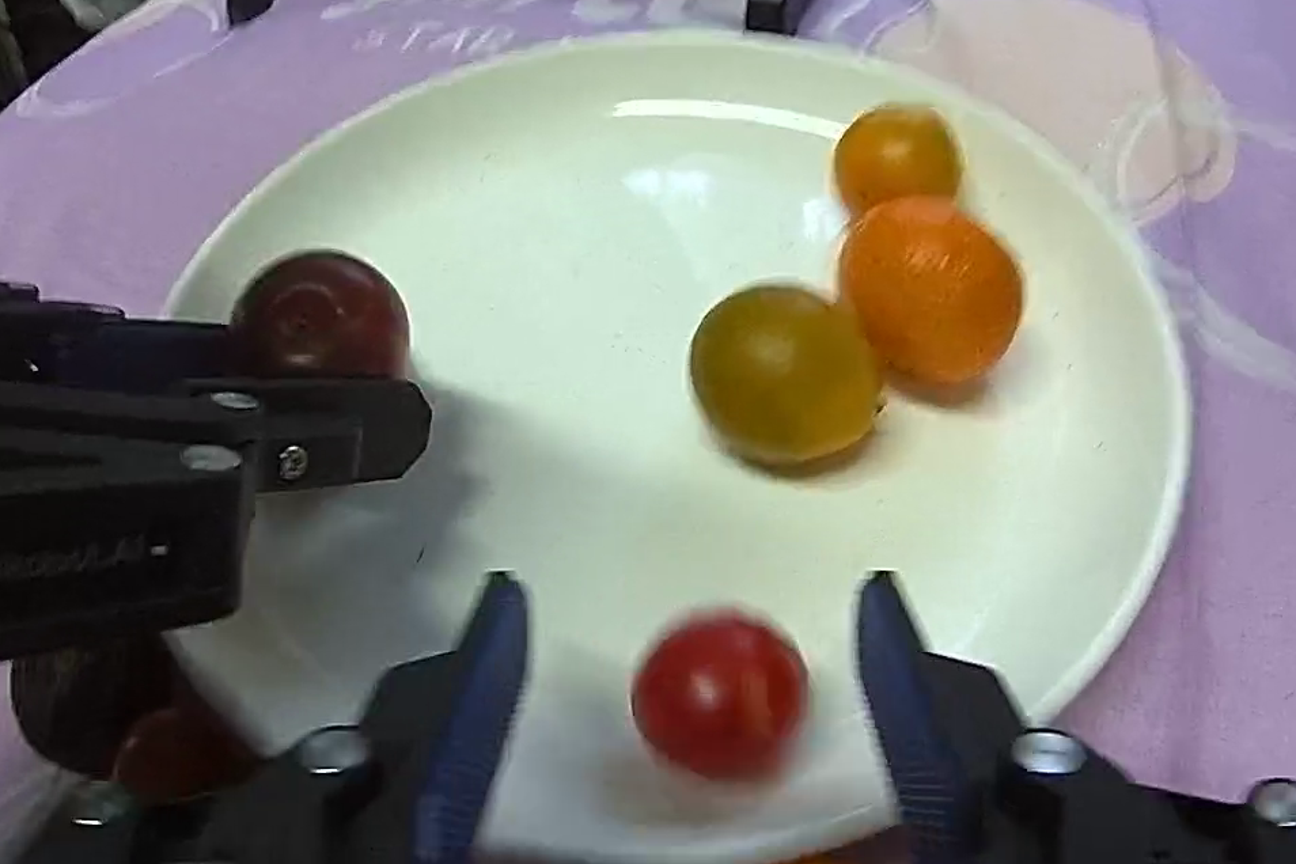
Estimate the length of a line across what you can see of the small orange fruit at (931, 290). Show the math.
Actual size ~ 4.5 cm
Edge pixels: (860, 219), (998, 357)
Apparent size = sqrt((998 - 860)**2 + (357 - 219)**2) = 195 px
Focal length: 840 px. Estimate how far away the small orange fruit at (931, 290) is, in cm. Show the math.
Depth = focal length * actual size / apparent size = 840 * 4.5 / 195 = 19.4 cm
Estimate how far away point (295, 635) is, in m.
0.157
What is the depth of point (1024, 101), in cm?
28.1
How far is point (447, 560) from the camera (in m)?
0.176
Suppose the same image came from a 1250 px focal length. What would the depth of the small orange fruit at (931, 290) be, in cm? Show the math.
Depth = focal length * actual size / apparent size = 1250 * 4.5 / 195 = 28.8 cm
